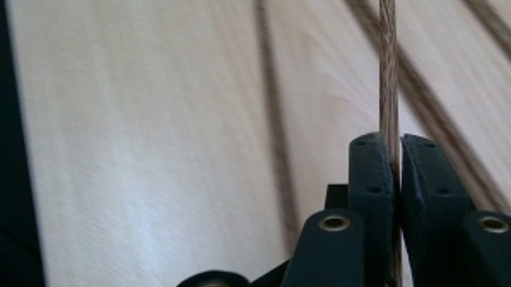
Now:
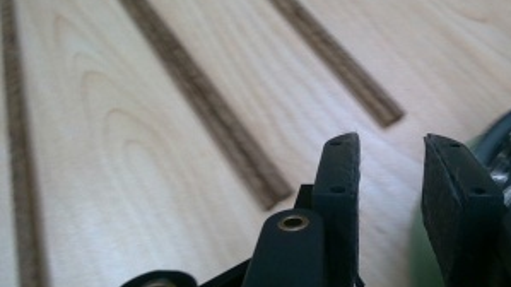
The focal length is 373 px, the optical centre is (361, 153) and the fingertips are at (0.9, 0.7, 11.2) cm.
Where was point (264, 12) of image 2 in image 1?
[498, 62]
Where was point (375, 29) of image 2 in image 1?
out of view
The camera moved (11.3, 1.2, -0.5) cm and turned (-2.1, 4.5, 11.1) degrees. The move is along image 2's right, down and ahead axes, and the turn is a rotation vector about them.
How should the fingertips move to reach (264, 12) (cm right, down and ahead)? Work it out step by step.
Same point in image 1: (498, 62)
Lens distortion: small
With the camera's turn undone = (498, 62) rotated by (2.1, -4.5, -11.1) degrees = (446, 28)
Parallax in x = 446 − 264 = 182 px
Pixels from centre = 446 − 361 = 85 px
Depth = (focal length × move right − pixels from centre × move ahead) / parallax = (373 × 11.3 − 85 × (-0.5)) / 182 = (4214.9 − (-42.5)) / 182 = 4257.4 / 182 = 23.4 cm
Right of the camera = (x − centre x) × depth / focal length = (264 − 361) × 23.4 / 373 = -6.1 cm
Down from the camera = (y − centre y) × depth / focal length = (12 − 153) × 23.4 / 373 = -8.8 cm
Offset = (right, down, depth) − fingertips = (-6.1, -8.8, 23.4) − (0.9, 0.7, 11.2) = (-7.0, -9.5, 12.2) cm
Between the fingers? no
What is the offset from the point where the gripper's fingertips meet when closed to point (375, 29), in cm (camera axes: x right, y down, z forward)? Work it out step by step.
Same point in image 1: out of view, so can't triangulate
Estimated depth ≈ 23.8 cm
Right of the camera = (x − centre x) × depth / focal length = (375 − 361) × 23.8 / 373 = 0.9 cm
Down from the camera = (y − centre y) × depth / focal length = (29 − 153) × 23.8 / 373 = -7.9 cm
Offset = (right, down, depth) − fingertips = (0.9, -7.9, 23.8) − (0.9, 0.7, 11.2) = (0.0, -8.6, 12.6) cm
Between the fingers? no
